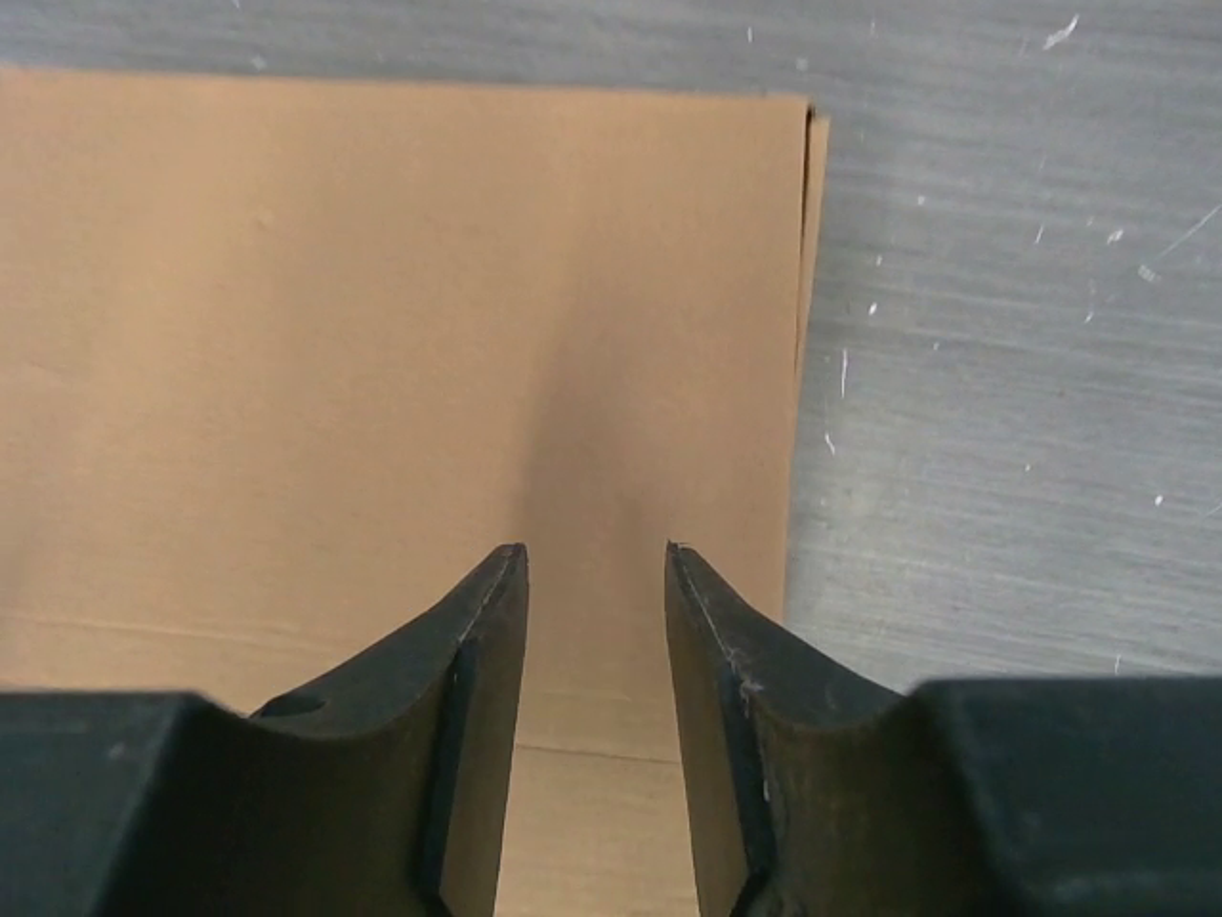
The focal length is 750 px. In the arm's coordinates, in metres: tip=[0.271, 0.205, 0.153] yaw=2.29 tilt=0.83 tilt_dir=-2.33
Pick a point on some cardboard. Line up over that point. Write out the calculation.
Cardboard: pixel (340, 339)
Where the gripper would land: (613, 522)
Error right in the picture ≈ -0.079 m
Error up in the picture ≈ 0.051 m
Picture right, in the arm's axes = (cos(yaw), sin(yaw)) = (cos(2.29), sin(2.29)) = (-0.659, 0.752)
Picture up, in the arm's axes = (-sin(yaw), cos(yaw)) = (-0.752, -0.659)
Move = error right * picture right + error up * picture up = -0.079 * (-0.659, 0.752) + 0.051 * (-0.752, -0.659) = (0.014, -0.093) m
Goal = tip + move = (0.271, 0.205) + (0.014, -0.093) = (0.285, 0.112) m
Distance to move = sqrt(0.014^2 + (-0.093)^2) = 0.094 m
Lined up before the move (within 0.02 m)? 0.094 >= 0.02, so no
